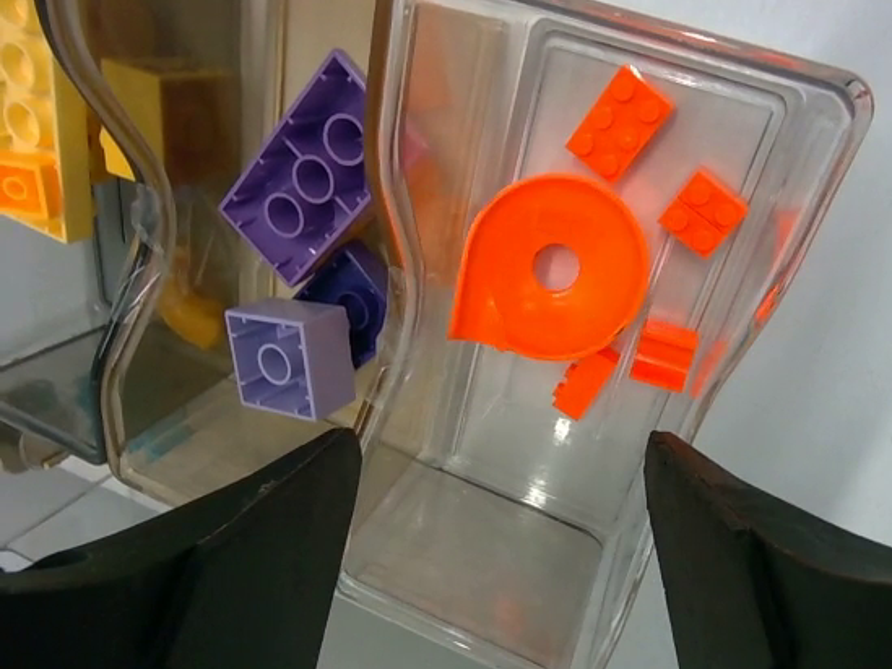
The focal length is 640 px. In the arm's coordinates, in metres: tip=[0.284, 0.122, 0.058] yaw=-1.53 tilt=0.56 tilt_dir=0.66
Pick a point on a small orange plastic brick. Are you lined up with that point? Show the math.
Small orange plastic brick: pixel (629, 111)
Where the gripper would land: (563, 360)
Gap right in the picture ≈ 0.017 m
Gap up in the picture ≈ 0.070 m
Picture right, in the arm's axes = (cos(yaw), sin(yaw)) = (cos(-1.53), sin(-1.53)) = (0.041, -0.999)
Picture up, in the arm's axes = (-sin(yaw), cos(yaw)) = (0.999, 0.041)
Move = gap right × picture right + gap up × picture up = 0.017 × (0.041, -0.999) + 0.070 × (0.999, 0.041) = (0.071, -0.014) m
Goal = tip + move = (0.284, 0.122) + (0.071, -0.014) = (0.355, 0.108) m
Length of the move = √(0.071² + (-0.014)²) = 0.072 m
Lined up (within 0.02 m)? 0.072 ≥ 0.02, so no
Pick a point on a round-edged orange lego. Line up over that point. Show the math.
Round-edged orange lego: pixel (507, 310)
Where the gripper would land: (563, 360)
Gap right in the picture ≈ -0.011 m
Gap up in the picture ≈ 0.020 m
Picture right, in the arm's axes = (cos(yaw), sin(yaw)) = (cos(-1.53), sin(-1.53)) = (0.041, -0.999)
Picture up, in the arm's axes = (-sin(yaw), cos(yaw)) = (0.999, 0.041)
Move = gap right × picture right + gap up × picture up = -0.011 × (0.041, -0.999) + 0.020 × (0.999, 0.041) = (0.020, 0.012) m
Goal = tip + move = (0.284, 0.122) + (0.020, 0.012) = (0.304, 0.134) m
Length of the move = √(0.020² + 0.012²) = 0.023 m
Lined up to begin with (within 0.02 m)? 0.023 ≥ 0.02, so no
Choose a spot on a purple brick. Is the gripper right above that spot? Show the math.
Purple brick: pixel (298, 197)
Where the gripper would land: (563, 360)
Gap right in the picture ≈ -0.073 m
Gap up in the picture ≈ 0.049 m
Picture right, in the arm's axes = (cos(yaw), sin(yaw)) = (cos(-1.53), sin(-1.53)) = (0.041, -0.999)
Picture up, in the arm's axes = (-sin(yaw), cos(yaw)) = (0.999, 0.041)
Move = gap right × picture right + gap up × picture up = -0.073 × (0.041, -0.999) + 0.049 × (0.999, 0.041) = (0.046, 0.075) m
Goal = tip + move = (0.284, 0.122) + (0.046, 0.075) = (0.330, 0.197) m
Length of the move = √(0.046² + 0.075²) = 0.088 m
Lined up (within 0.02 m)? 0.088 ≥ 0.02, so no
